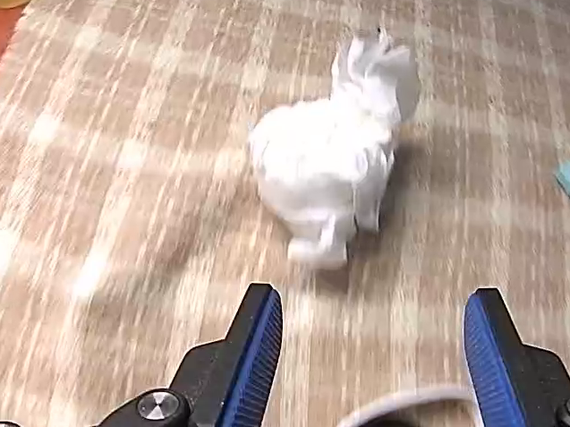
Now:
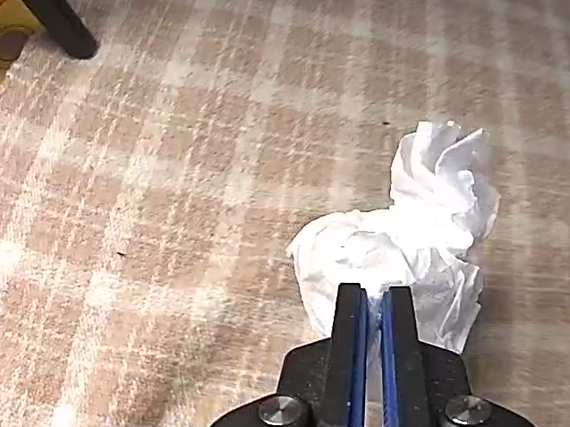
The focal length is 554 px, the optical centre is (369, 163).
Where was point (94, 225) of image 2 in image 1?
[126, 101]
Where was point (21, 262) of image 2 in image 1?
[58, 134]
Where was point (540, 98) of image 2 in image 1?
[515, 22]
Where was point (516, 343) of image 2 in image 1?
[496, 217]
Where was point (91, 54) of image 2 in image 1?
out of view
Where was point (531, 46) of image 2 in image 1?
out of view
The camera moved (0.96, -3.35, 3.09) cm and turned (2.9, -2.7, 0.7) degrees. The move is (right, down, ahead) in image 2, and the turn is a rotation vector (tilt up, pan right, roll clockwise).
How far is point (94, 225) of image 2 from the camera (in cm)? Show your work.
Same point in image 1: (126, 101)
Lens distortion: too large to triangulate
Depth ≈ 17.0 cm
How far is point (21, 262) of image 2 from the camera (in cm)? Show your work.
Same point in image 1: (58, 134)
Lens distortion: too large to triangulate
Depth ≈ 15.5 cm
